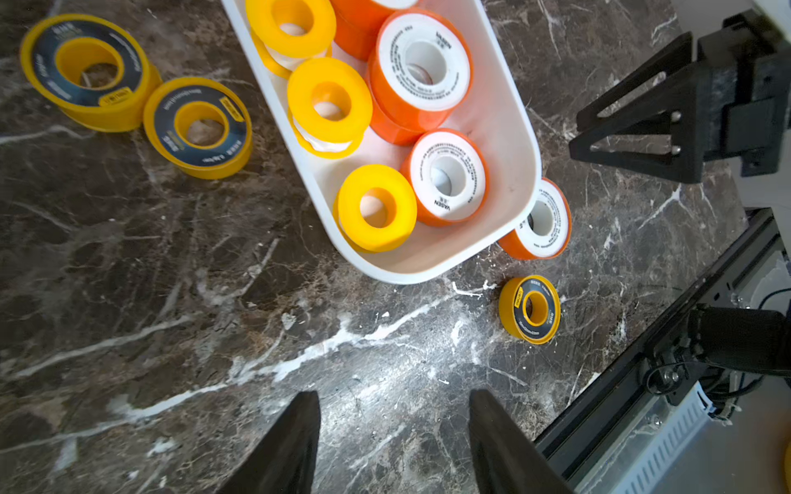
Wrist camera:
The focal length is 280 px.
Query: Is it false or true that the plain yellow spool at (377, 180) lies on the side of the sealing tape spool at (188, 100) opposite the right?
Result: false
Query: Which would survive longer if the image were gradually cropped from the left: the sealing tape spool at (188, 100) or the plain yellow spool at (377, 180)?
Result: the plain yellow spool
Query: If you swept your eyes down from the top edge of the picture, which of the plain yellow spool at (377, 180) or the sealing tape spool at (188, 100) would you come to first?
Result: the sealing tape spool
